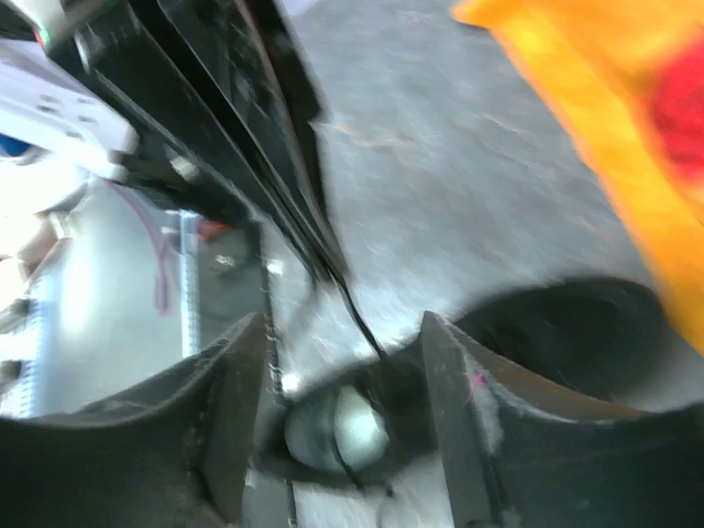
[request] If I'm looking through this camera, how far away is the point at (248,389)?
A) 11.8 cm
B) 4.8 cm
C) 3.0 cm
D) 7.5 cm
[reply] A
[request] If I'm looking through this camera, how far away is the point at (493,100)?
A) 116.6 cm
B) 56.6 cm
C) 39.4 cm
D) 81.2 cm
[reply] C
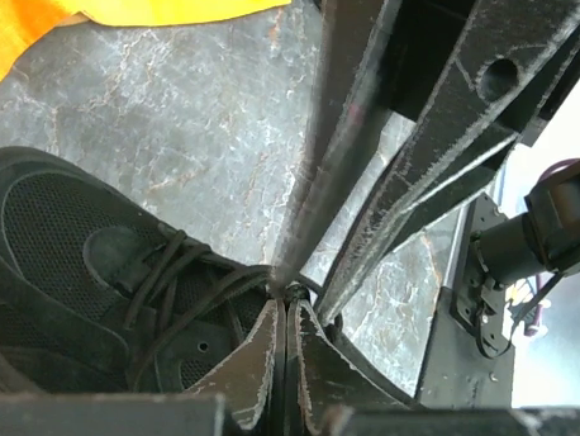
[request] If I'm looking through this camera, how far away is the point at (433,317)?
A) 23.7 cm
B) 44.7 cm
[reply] B
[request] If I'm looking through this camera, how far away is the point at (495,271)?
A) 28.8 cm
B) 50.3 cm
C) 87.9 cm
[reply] B
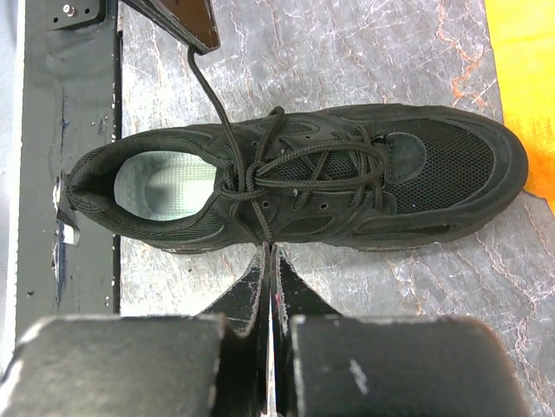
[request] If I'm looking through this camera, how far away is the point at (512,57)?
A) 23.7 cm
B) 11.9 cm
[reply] A
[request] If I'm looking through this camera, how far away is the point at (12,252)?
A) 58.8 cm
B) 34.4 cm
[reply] B
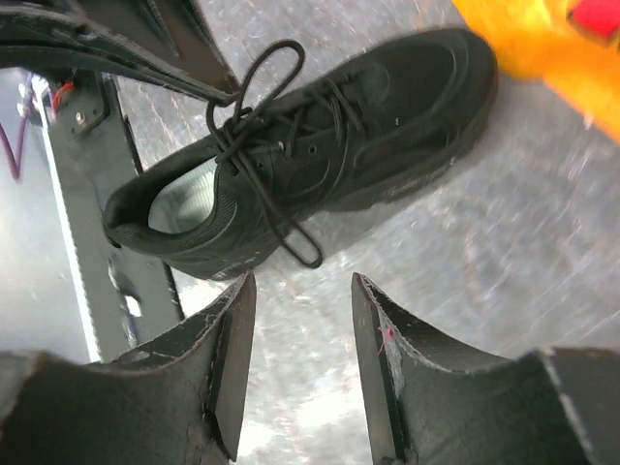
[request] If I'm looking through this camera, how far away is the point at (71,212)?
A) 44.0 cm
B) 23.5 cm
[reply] A
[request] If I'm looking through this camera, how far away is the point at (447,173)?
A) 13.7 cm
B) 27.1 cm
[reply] B
